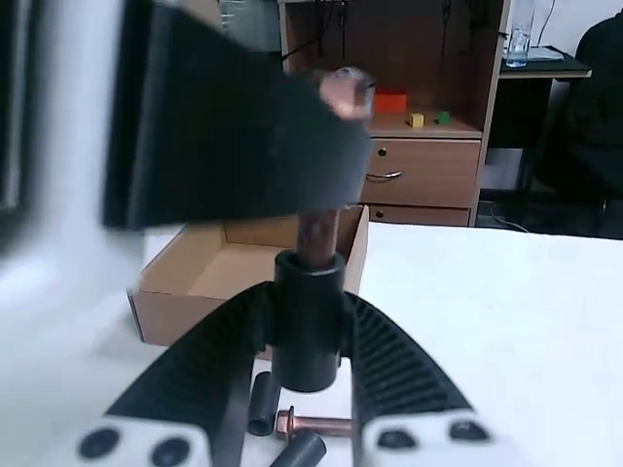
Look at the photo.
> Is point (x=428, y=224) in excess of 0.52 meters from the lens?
yes
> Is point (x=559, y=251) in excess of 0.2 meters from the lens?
yes
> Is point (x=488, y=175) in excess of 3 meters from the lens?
no
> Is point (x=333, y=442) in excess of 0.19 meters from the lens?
yes
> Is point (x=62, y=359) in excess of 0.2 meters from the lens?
yes
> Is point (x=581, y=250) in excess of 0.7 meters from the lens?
no
